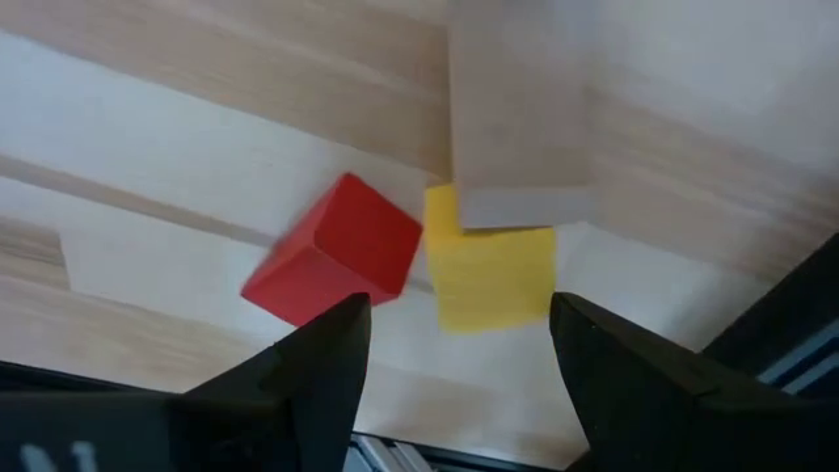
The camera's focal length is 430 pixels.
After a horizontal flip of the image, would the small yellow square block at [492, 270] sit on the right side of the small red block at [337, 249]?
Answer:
no
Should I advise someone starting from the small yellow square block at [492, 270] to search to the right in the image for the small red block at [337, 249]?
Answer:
no
